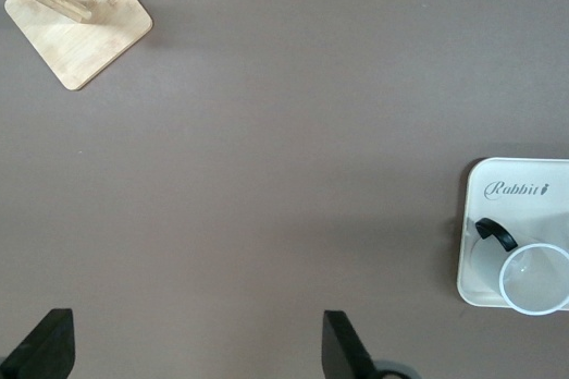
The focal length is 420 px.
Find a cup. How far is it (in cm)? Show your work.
Pixel: (534, 281)
Edge pixels: (506, 301), (531, 240)
Size in the image = √((531 - 506)² + (301 - 240)²) = 66 px
Real size ≈ 8.9 cm
Distance from the camera = focal length · real size / size in the image = 420 · 8.9 / 66 = 56.6 cm
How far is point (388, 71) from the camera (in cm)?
59.2
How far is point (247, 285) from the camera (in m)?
0.647
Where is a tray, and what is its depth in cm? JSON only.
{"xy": [515, 194], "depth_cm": 60.0}
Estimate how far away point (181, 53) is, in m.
0.608
